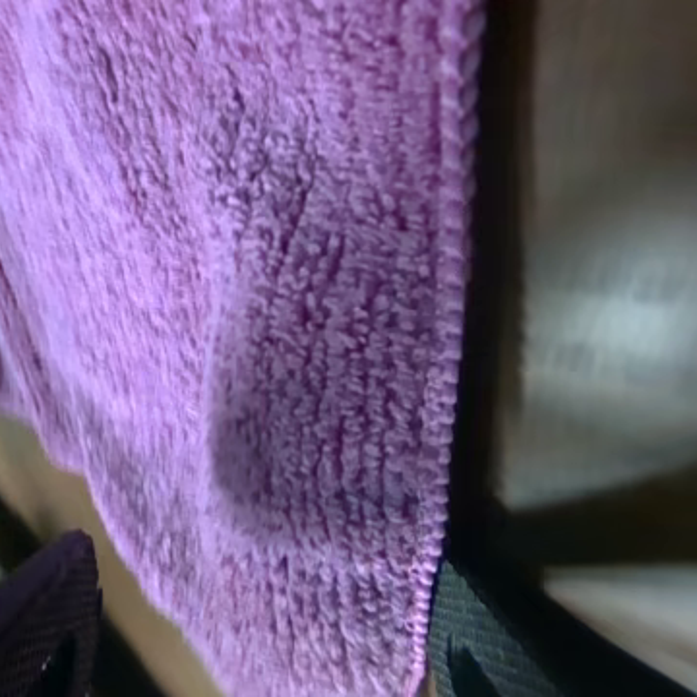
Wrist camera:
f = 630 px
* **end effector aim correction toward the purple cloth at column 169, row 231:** Left 16 mm / up 42 mm
